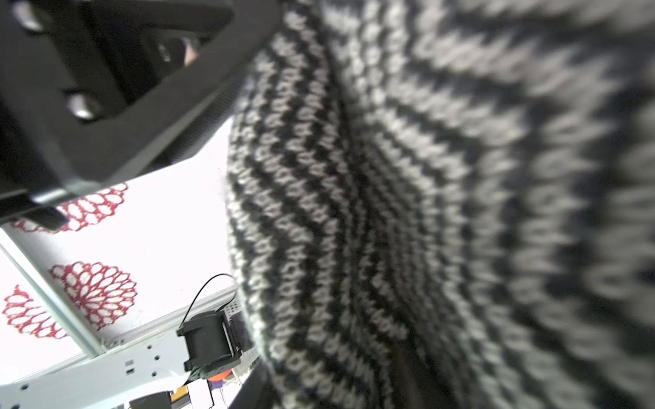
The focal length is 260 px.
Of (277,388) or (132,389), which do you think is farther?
(132,389)

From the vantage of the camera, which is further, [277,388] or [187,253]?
[187,253]

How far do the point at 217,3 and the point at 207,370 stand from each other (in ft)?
1.430

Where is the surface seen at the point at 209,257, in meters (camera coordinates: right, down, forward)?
(-0.326, 0.138, 0.748)

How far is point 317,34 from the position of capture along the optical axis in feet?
0.255

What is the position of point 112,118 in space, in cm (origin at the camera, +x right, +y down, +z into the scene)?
(-5.9, -2.2, 7.6)

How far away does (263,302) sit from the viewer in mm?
73

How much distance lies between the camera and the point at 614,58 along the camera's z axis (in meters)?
0.037

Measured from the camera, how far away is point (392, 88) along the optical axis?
0.060m

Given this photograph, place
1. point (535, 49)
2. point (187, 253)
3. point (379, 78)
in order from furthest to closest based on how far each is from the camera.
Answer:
point (187, 253) → point (379, 78) → point (535, 49)

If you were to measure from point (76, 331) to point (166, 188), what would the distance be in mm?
371

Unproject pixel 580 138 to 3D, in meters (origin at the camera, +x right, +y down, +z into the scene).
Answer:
(0.041, -0.010, 0.040)

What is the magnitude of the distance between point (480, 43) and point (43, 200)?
11.0 cm

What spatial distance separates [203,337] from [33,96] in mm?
404

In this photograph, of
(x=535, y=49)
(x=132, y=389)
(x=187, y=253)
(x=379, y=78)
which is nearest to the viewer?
(x=535, y=49)

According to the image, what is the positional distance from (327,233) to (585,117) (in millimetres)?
59

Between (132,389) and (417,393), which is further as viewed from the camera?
(132,389)

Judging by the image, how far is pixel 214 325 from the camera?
41.2 cm

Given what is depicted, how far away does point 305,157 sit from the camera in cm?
7.8

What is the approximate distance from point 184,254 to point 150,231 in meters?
0.107

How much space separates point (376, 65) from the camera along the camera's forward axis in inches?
2.43

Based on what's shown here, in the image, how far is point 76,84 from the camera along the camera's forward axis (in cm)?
7.1

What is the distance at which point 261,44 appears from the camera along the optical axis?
8.2 centimetres
